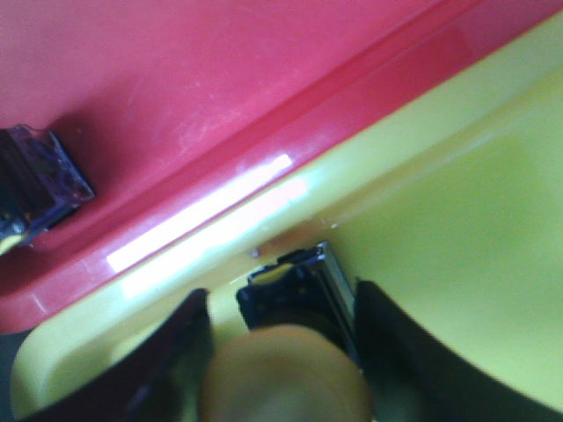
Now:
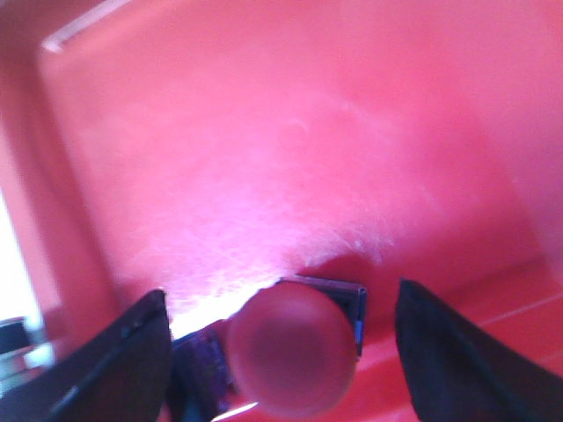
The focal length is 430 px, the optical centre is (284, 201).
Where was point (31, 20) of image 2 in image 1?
out of view
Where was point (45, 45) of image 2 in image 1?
out of view
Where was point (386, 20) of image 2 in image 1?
out of view
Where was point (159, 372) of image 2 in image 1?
on the gripper
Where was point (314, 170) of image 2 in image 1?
out of view
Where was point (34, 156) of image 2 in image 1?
out of view
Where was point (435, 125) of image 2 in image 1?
out of view
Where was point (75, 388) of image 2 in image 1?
on the gripper
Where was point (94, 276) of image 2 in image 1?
out of view
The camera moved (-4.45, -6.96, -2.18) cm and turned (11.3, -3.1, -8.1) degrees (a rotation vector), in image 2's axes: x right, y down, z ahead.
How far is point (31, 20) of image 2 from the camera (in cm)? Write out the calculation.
Same point in image 1: out of view, so can't triangulate
Depth by eye ≈ 21.6 cm
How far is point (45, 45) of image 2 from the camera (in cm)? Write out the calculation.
Same point in image 1: out of view, so can't triangulate
Depth by eye ≈ 22.4 cm
